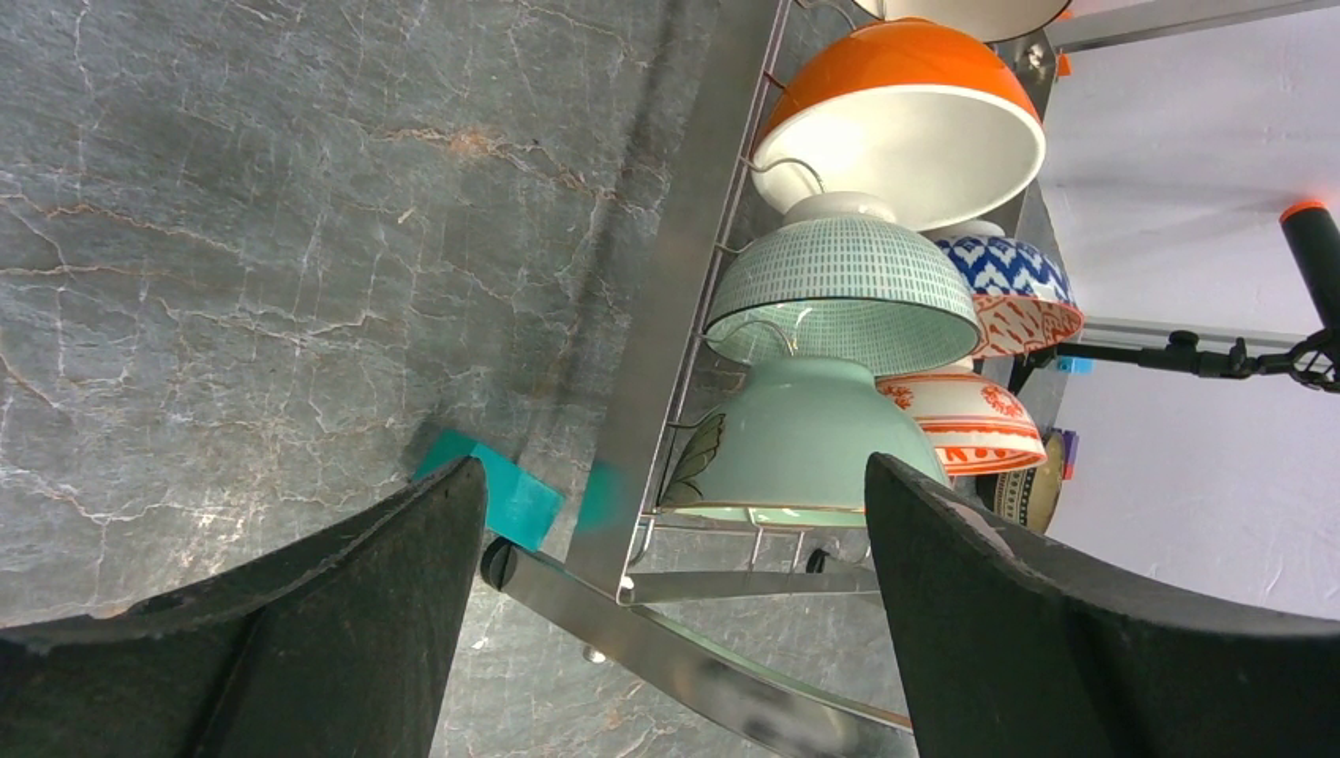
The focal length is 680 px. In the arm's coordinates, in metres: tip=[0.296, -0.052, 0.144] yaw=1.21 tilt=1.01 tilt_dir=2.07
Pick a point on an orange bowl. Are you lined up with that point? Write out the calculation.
Orange bowl: pixel (904, 114)
Going straight down, the gripper lands at: (396, 385)
Error right in the picture ≈ 0.185 m
Error up in the picture ≈ 0.103 m
Picture right, in the arm's axes = (cos(yaw), sin(yaw)) = (cos(1.21), sin(1.21)) = (0.353, 0.936)
Picture up, in the arm's axes = (-sin(yaw), cos(yaw)) = (-0.936, 0.353)
Move = error right × picture right + error up × picture up = 0.185 × (0.353, 0.936) + 0.103 × (-0.936, 0.353) = (-0.031, 0.210) m
New position = tip + move = (0.296, -0.052) + (-0.031, 0.210) = (0.265, 0.158) m
Distance to move = √((-0.031)² + 0.210²) = 0.212 m
Lined up (within 0.02 m)? 0.212 ≥ 0.02, so no
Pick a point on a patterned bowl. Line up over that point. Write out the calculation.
Patterned bowl: pixel (1031, 316)
Going straight down, the gripper lands at: (396, 385)
Error right in the picture ≈ 0.268 m
Error up in the picture ≈ 0.013 m
Picture right, in the arm's axes = (cos(yaw), sin(yaw)) = (cos(1.21), sin(1.21)) = (0.353, 0.936)
Picture up, in the arm's axes = (-sin(yaw), cos(yaw)) = (-0.936, 0.353)
Move = error right × picture right + error up × picture up = 0.268 × (0.353, 0.936) + 0.013 × (-0.936, 0.353) = (0.082, 0.255) m
New position = tip + move = (0.296, -0.052) + (0.082, 0.255) = (0.378, 0.203) m
Distance to move = √(0.082² + 0.255²) = 0.268 m
Lined up already (within 0.02 m)? 0.268 ≥ 0.02, so no
